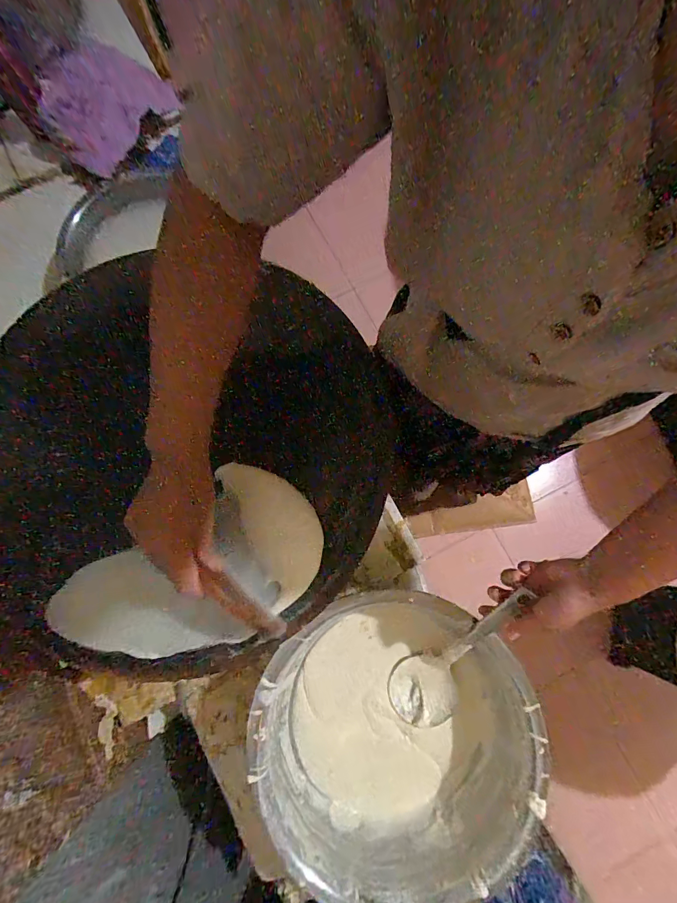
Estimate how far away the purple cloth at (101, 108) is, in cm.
75.8
